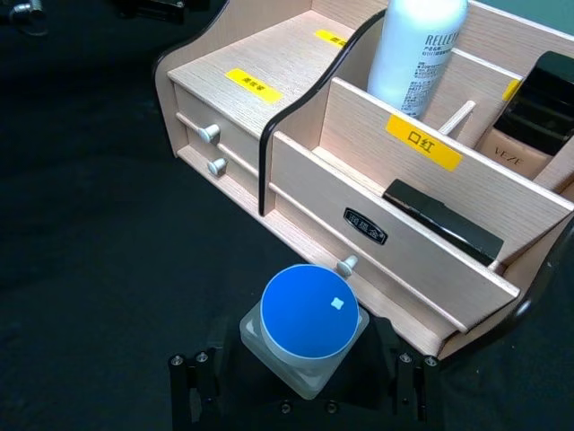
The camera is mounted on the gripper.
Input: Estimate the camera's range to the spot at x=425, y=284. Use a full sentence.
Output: Looking through the camera, the spot at x=425, y=284 is about 20.3 cm away.
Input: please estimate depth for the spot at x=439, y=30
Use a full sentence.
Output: Looking through the camera, the spot at x=439, y=30 is about 18.9 cm away.
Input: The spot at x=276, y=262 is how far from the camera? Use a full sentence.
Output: From the look of it, the spot at x=276, y=262 is 26.8 cm from the camera.
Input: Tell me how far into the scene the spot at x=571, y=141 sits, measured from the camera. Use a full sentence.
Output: The depth of the spot at x=571, y=141 is 21.4 cm.
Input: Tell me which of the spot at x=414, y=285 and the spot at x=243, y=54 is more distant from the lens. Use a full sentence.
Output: Of the spot at x=414, y=285 and the spot at x=243, y=54, the more remote from the camera is the spot at x=243, y=54.
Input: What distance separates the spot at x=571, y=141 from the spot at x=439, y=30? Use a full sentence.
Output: A straight line from the spot at x=571, y=141 to the spot at x=439, y=30 would be 11.0 cm long.
